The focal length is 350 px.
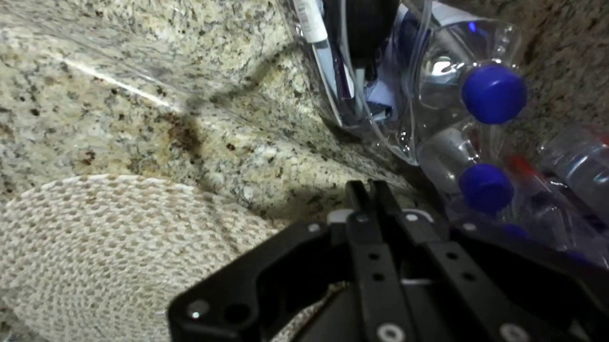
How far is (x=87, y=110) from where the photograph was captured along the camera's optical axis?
27.4 cm

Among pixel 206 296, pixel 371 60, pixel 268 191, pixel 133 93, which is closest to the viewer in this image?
pixel 206 296

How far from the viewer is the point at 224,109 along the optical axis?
29.7 centimetres

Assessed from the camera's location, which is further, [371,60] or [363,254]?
[371,60]

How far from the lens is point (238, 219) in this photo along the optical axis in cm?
32.9

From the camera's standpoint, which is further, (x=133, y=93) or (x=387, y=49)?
(x=387, y=49)

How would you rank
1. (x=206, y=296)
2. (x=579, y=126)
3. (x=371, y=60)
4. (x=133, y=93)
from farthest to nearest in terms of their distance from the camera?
(x=579, y=126), (x=371, y=60), (x=133, y=93), (x=206, y=296)

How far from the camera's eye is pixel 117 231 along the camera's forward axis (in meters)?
0.343

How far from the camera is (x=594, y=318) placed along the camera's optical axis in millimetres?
88

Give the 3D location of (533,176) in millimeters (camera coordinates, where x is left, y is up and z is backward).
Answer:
(-250, -6, -384)

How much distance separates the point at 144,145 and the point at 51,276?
224mm

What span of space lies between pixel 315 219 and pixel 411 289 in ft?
0.781

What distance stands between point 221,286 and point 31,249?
0.380 m

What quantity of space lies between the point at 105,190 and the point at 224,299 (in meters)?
0.277

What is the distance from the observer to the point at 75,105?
0.272 metres

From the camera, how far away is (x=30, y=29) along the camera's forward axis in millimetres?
252

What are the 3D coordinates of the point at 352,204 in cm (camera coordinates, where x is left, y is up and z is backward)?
(-1.9, -1.4, -14.6)

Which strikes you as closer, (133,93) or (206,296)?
(206,296)

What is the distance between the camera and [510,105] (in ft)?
0.634

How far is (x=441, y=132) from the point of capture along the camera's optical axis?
264 millimetres

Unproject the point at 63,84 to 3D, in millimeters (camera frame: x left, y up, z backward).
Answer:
(184, 66, -263)

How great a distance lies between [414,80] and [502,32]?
0.061 meters

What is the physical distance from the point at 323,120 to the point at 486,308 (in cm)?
33.7
